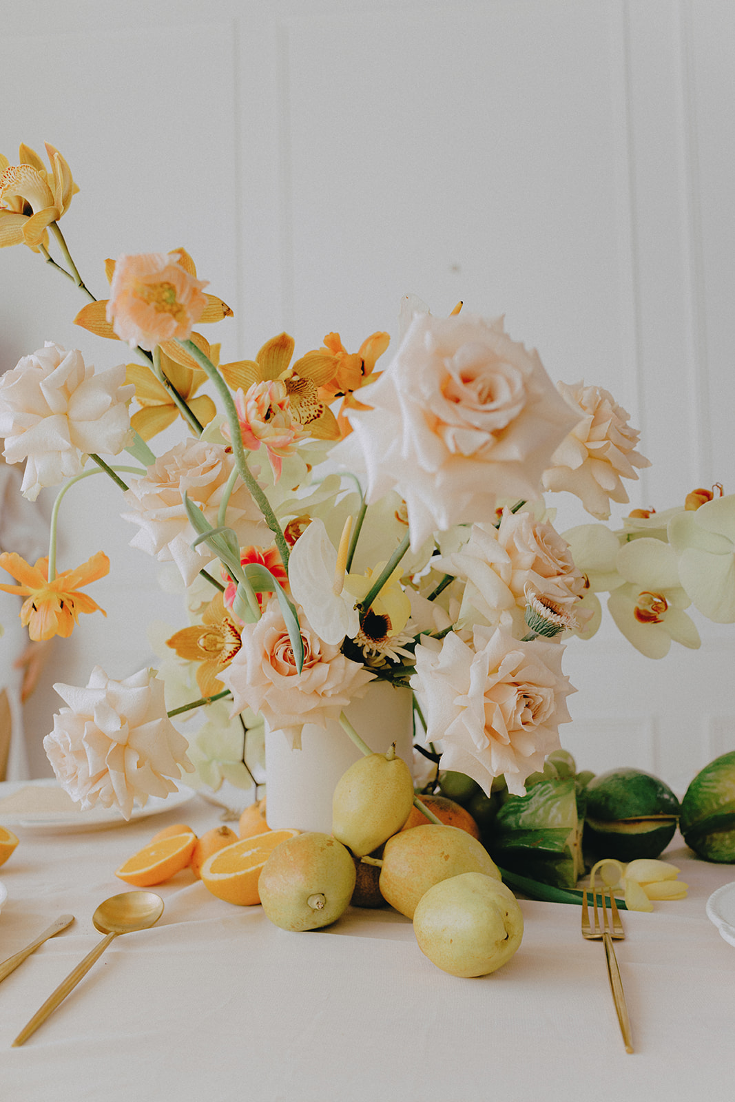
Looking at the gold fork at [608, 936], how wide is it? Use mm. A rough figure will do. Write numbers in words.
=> twenty millimetres
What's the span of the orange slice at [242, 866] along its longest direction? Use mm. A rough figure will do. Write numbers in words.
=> sixty-nine millimetres
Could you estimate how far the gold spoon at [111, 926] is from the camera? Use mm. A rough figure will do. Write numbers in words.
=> six hundred eighty-six millimetres
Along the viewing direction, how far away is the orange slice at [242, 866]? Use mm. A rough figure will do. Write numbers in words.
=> seven hundred sixteen millimetres
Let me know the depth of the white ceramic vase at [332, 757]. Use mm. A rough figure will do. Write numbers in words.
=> seven hundred forty-three millimetres
